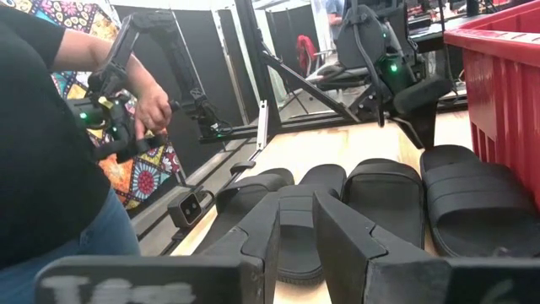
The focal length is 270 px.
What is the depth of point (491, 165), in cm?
32.7
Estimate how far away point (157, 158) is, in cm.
246.4
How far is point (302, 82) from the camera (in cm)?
75.2
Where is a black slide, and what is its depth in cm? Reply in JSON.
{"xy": [383, 191], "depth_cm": 35.8}
